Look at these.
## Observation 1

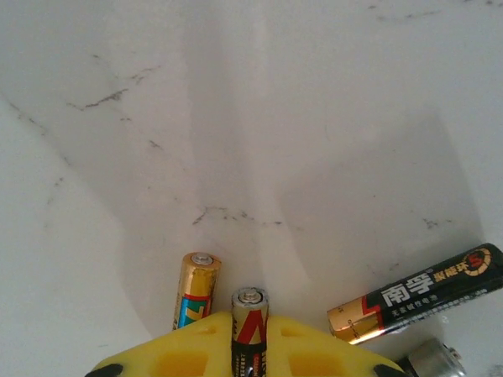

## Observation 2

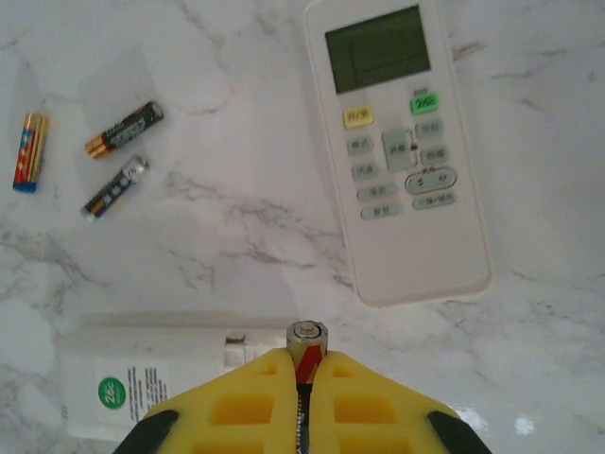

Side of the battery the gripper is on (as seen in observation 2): right
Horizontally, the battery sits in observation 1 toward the right.
